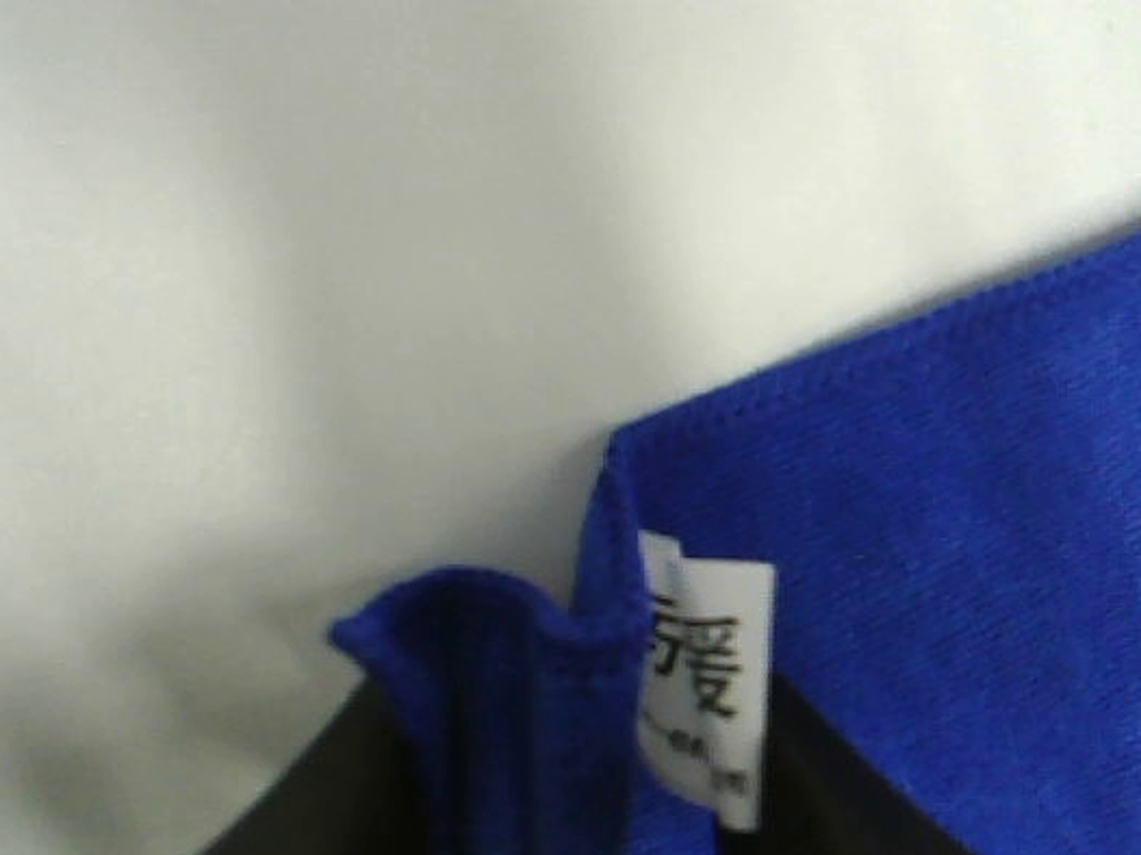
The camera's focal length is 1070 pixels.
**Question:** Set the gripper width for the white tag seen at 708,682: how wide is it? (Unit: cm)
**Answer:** 1.2 cm.

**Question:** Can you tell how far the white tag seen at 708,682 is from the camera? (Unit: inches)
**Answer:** 3.9 in.

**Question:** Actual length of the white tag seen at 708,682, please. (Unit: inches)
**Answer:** 1.0 in.

